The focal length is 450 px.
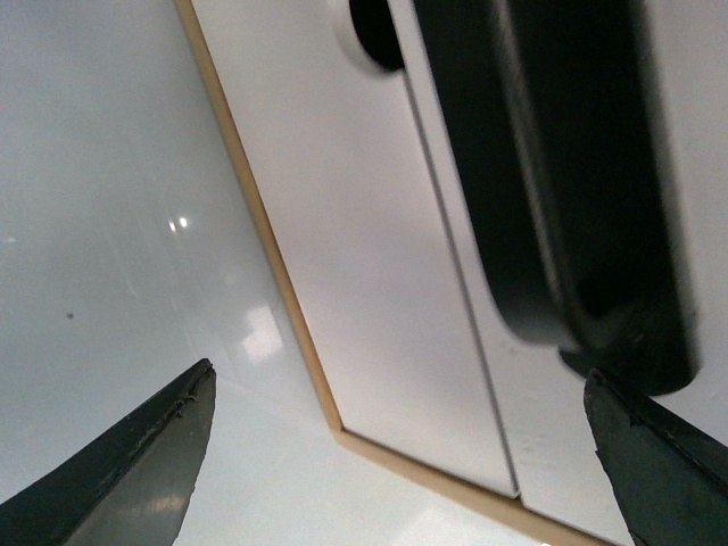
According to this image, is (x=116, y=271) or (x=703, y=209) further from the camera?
(x=116, y=271)

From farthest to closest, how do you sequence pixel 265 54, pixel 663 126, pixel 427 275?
pixel 265 54
pixel 427 275
pixel 663 126

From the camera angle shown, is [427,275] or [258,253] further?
[258,253]

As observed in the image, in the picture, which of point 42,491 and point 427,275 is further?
point 427,275

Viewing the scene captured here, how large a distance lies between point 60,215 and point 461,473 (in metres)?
0.18

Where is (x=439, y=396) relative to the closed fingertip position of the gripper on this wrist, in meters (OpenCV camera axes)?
(0.019, 0.020, 0.062)

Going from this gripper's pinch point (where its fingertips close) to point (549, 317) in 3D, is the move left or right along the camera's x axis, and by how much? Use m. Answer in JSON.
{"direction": "right", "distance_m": 0.027}

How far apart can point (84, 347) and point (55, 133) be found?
84 millimetres

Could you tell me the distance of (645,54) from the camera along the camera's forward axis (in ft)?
0.27

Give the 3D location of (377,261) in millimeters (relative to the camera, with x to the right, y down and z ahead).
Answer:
(4, -6, 160)

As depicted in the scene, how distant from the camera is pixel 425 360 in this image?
0.16 m

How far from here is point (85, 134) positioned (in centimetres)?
17.9

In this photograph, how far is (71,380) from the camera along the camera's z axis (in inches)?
6.87

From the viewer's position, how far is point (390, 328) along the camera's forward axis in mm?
169

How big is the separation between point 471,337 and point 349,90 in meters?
0.09

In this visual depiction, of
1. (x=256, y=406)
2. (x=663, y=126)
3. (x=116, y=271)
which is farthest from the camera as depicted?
(x=256, y=406)

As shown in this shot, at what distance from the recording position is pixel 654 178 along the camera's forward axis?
0.09 m

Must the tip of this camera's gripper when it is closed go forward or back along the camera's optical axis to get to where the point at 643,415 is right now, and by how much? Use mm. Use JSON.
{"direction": "back", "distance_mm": 18}

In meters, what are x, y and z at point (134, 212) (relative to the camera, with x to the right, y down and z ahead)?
(-0.097, -0.028, 0.190)

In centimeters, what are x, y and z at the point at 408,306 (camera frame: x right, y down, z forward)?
(1.5, 1.0, 15.7)

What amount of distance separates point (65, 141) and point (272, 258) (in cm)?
9.5

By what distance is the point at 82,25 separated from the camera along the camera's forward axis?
0.18 metres

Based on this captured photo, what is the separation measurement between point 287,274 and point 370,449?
0.307 ft

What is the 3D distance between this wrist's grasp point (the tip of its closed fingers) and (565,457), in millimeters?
66

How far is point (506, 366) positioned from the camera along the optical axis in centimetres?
13.5

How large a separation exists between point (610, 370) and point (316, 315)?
0.13m

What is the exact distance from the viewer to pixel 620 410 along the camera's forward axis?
8.8cm
